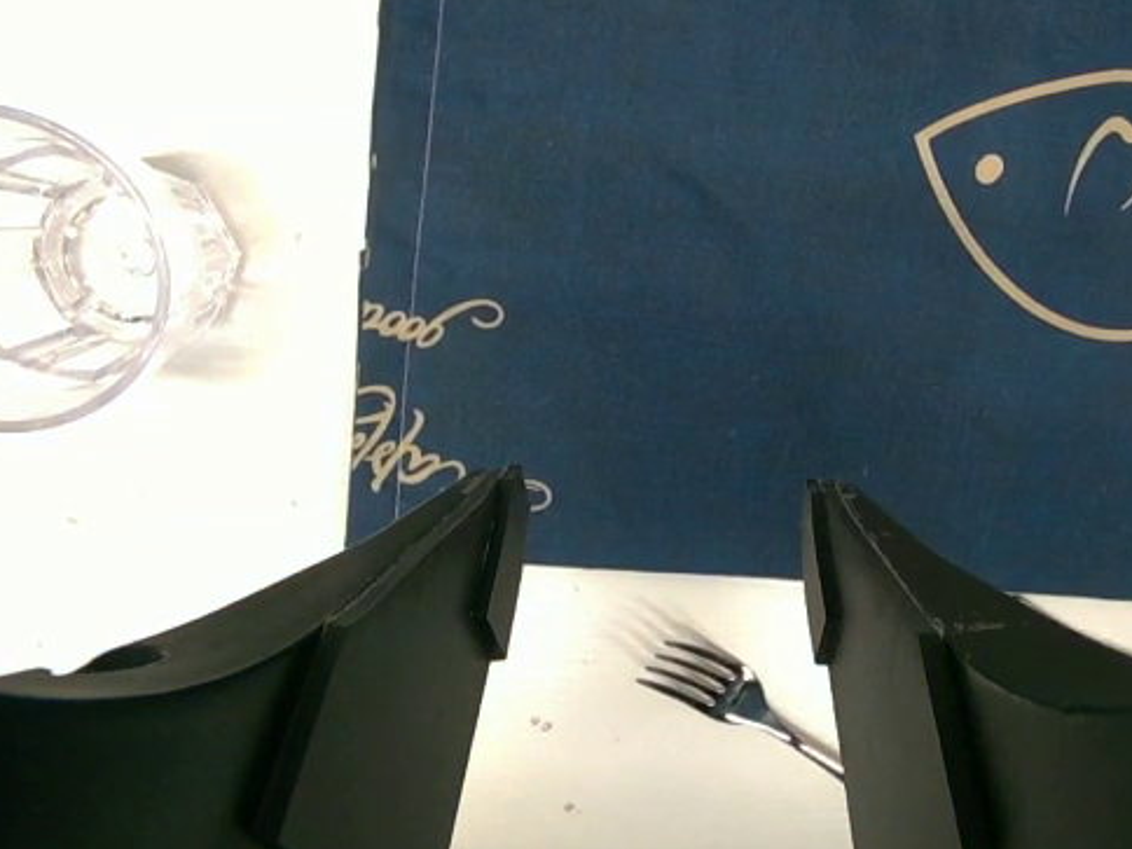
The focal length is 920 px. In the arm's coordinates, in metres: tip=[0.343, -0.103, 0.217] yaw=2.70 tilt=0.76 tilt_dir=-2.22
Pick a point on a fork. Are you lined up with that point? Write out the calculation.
Fork: pixel (702, 679)
Going straight down, the gripper lands at: (578, 363)
Offset right in the image ≈ 0.049 m
Offset up in the image ≈ -0.134 m
Image right, in the arm's axes = (cos(yaw), sin(yaw)) = (cos(2.70), sin(2.70)) = (-0.904, 0.427)
Image up, in the arm's axes = (-sin(yaw), cos(yaw)) = (-0.427, -0.904)
Move = offset right × image right + offset up × image up = 0.049 × (-0.904, 0.427) + (-0.134) × (-0.427, -0.904) = (0.013, 0.142) m
New position = tip + move = (0.343, -0.103) + (0.013, 0.142) = (0.356, 0.039) m
Length of the move = √(0.013² + 0.142²) = 0.143 m
Lined up (within 0.02 m)? 0.143 ≥ 0.02, so no
